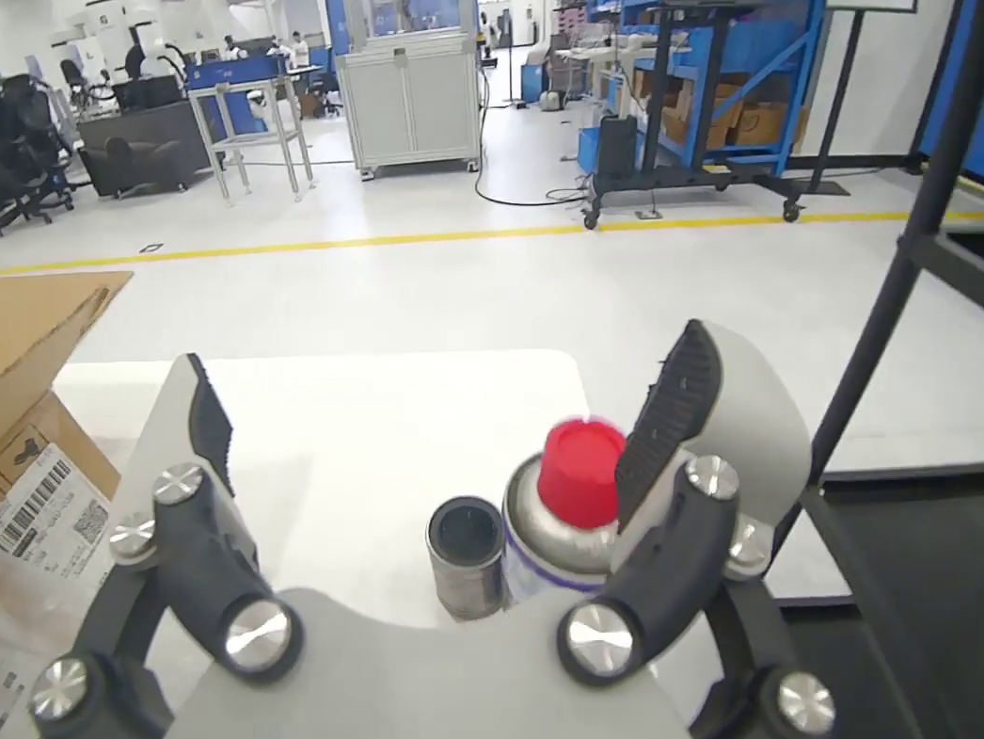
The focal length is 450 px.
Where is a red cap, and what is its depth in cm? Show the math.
Position in the image: (582, 451)
Edges: (575, 527), (585, 420)
Size in pixels = √((585 - 575)² + (527 - 420)²) = 107 px
Real size ≈ 3.9 cm
Depth = focal length · real size / size in pixels = 450 · 3.9 / 107 = 16.4 cm
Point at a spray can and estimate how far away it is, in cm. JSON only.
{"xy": [562, 496], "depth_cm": 16.3}
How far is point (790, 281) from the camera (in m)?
1.644
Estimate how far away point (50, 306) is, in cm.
33.5
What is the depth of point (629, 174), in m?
2.357
